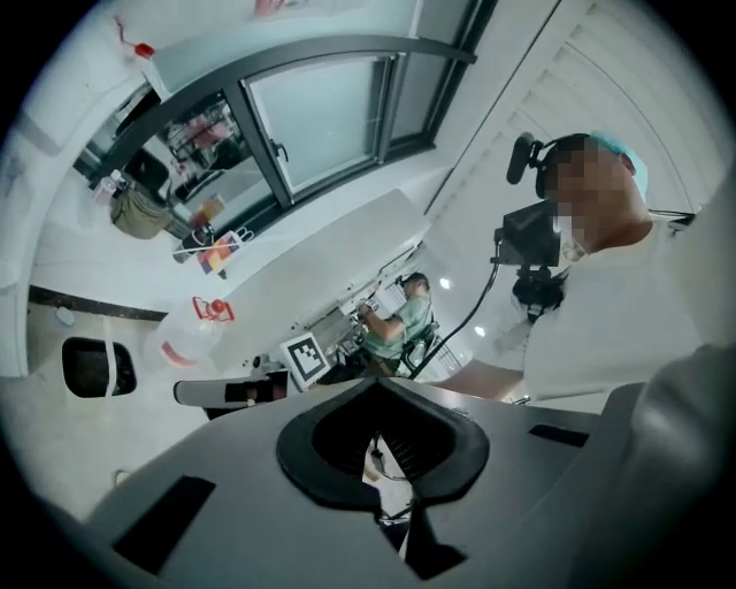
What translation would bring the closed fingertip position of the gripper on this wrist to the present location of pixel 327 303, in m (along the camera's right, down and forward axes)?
(-0.340, 0.013, 1.158)

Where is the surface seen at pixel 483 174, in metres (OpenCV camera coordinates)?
(1.237, -1.332, 1.507)

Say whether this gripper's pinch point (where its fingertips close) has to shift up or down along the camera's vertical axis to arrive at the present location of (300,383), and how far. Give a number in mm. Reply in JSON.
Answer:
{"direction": "down", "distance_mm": 55}

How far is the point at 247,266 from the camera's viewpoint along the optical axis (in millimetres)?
1062

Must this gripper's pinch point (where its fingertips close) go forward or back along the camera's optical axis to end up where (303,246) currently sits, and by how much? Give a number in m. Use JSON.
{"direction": "forward", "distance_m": 1.028}

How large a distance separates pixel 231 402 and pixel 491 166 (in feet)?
7.767

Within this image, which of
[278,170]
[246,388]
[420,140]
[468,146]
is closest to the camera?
[246,388]

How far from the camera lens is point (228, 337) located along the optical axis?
0.975m

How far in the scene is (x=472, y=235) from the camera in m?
2.222

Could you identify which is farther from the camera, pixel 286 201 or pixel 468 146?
pixel 468 146

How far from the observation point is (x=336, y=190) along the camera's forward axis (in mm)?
1243

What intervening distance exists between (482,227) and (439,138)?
121.6 centimetres

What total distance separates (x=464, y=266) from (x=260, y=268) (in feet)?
9.513

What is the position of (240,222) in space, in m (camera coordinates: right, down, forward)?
(-0.990, -0.543, 1.080)

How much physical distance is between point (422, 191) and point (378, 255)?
113.9 cm

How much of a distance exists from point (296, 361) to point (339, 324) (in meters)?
1.828

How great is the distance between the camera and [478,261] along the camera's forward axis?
2412 millimetres

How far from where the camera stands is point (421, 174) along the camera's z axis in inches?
54.64

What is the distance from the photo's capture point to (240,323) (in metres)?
1.002

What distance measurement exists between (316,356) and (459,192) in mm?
2530

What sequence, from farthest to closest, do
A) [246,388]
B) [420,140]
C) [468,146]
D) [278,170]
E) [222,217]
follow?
[420,140], [468,146], [222,217], [278,170], [246,388]

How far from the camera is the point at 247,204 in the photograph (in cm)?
109.1

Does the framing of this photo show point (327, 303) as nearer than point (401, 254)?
Yes

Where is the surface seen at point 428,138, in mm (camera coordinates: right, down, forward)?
(590, -1631, 1413)

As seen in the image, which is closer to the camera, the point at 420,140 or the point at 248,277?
the point at 248,277

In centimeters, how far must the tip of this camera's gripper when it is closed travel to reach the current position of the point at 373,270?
125.3

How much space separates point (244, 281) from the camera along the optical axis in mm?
1048
